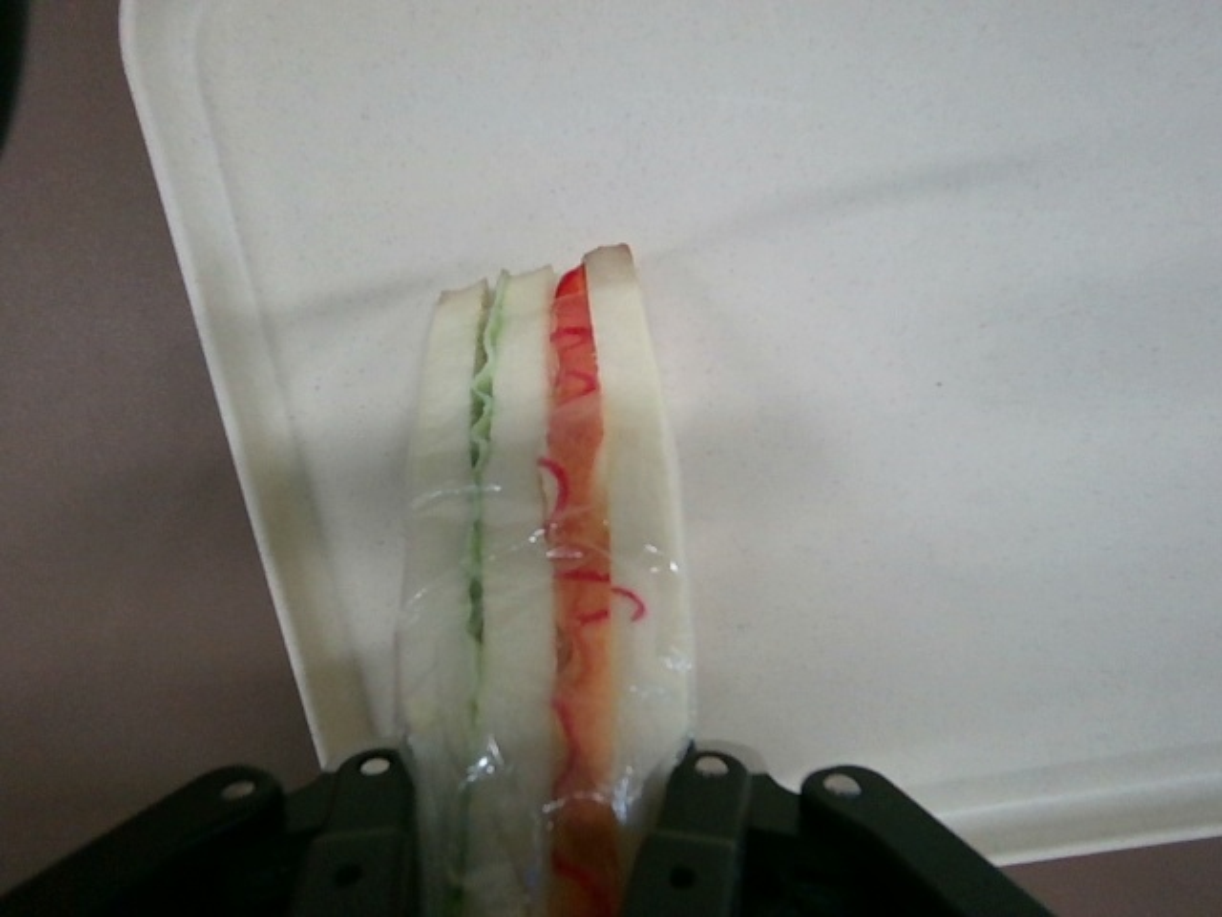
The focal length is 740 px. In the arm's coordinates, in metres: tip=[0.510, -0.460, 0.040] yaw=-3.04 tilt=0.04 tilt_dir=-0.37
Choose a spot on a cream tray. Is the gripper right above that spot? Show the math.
Cream tray: pixel (917, 383)
Going straight down, the gripper lands at: (561, 705)
Gap right in the picture: about 0.087 m
Gap up in the picture: about 0.068 m
Picture right, in the arm's axes = (cos(yaw), sin(yaw)) = (cos(-3.04), sin(-3.04)) = (-0.995, -0.101)
Picture up, in the arm's axes = (-sin(yaw), cos(yaw)) = (0.101, -0.995)
Move = gap right * picture right + gap up * picture up = 0.087 * (-0.995, -0.101) + 0.068 * (0.101, -0.995) = (-0.080, -0.076) m
New position = tip + move = (0.510, -0.460) + (-0.080, -0.076) = (0.430, -0.536) m
Length of the move = sqrt((-0.080)^2 + (-0.076)^2) = 0.110 m
Lined up (within 0.02 m)? 0.110 >= 0.02, so no
